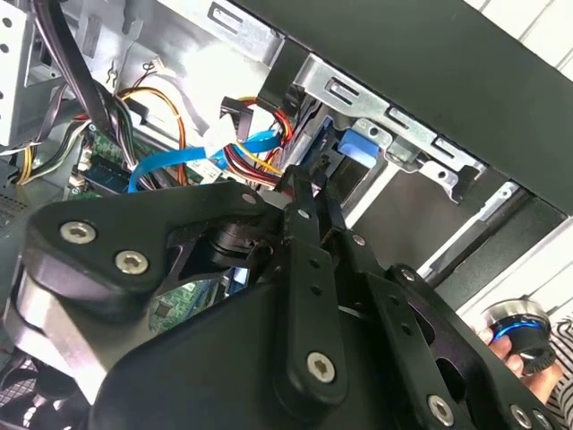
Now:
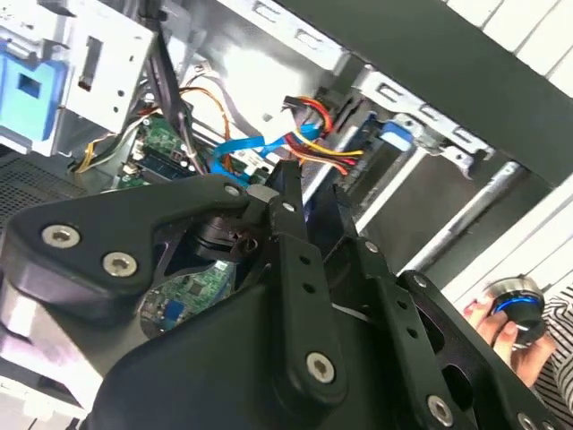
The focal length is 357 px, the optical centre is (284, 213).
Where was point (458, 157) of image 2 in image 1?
[440, 175]
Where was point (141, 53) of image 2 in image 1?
[17, 41]
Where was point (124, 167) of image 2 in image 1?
[70, 179]
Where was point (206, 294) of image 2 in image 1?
[174, 316]
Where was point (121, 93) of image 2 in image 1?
[0, 95]
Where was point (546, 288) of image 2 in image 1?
[552, 311]
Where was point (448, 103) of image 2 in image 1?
[421, 105]
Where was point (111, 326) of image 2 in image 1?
on the gripper
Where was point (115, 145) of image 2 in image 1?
[61, 152]
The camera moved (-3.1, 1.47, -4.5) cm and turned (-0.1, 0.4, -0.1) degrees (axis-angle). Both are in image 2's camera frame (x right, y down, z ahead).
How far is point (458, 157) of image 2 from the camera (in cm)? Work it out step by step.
Same point in image 1: (440, 175)
Lens distortion: small
Without the rotation = (440, 175) rotated by (0.1, -0.4, 0.1) degrees = (437, 175)
Shift in x = 437 - 458 = -21 px
Pixels from centre = 437 - 284 = 153 px
Depth = (focal length · move right - pixels from centre · move ahead) / shift = (357 · (-3.1) - 153 · (-4.5)) / (-21) = (-1106.7 - (-688.5)) / (-21) = -418.2 / (-21) = 19.9 cm
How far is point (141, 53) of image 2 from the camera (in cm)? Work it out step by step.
Same point in image 1: (17, 41)
Lens distortion: small
Without the rotation = (17, 41) rotated by (0.1, -0.4, 0.1) degrees = (13, 39)
Shift in x = 13 - 141 = -128 px
Pixels from centre = 13 - 284 = -271 px
Depth = (focal length · move right - pixels from centre · move ahead) / shift = (357 · (-3.1) - (-271) · (-4.5)) / (-128) = (-1106.7 - 1219.5) / (-128) = -2326.2 / (-128) = 18.2 cm
